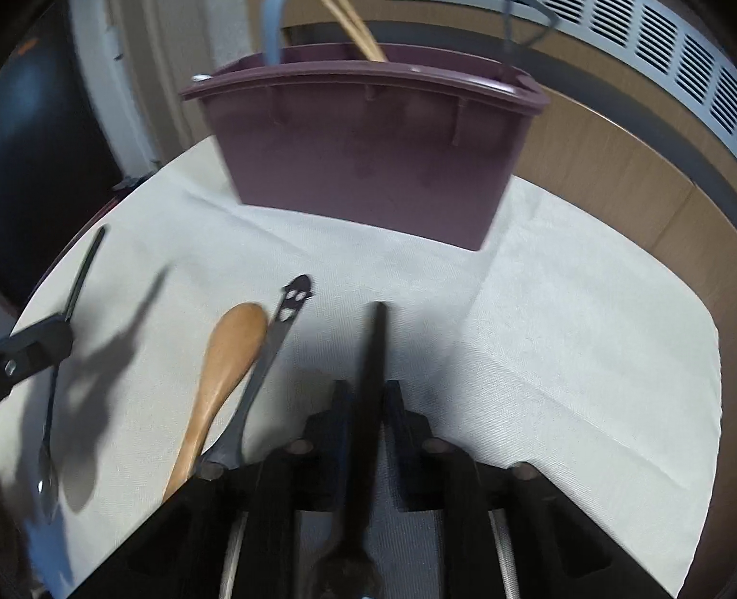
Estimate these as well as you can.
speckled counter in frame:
No
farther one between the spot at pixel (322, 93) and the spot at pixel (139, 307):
spot at pixel (139, 307)
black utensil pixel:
(371, 371)
